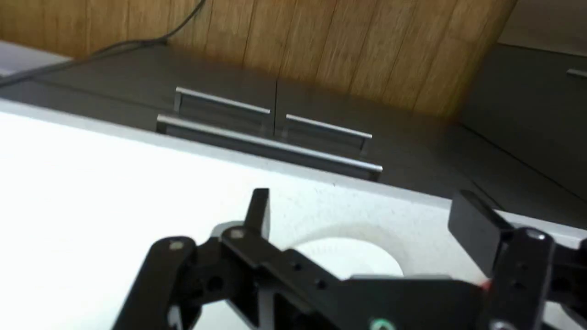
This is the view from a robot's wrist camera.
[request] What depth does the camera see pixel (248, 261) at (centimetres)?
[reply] Looks like 10.2 cm.
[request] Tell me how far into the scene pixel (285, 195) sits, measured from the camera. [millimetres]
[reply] Roughly 402 mm.
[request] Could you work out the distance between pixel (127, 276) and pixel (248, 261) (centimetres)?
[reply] 42.1 cm
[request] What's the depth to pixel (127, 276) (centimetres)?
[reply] Depth: 44.8 cm.
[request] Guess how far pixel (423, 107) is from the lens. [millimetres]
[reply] 1197 mm, roughly.
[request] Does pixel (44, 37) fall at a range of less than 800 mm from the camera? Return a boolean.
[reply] False
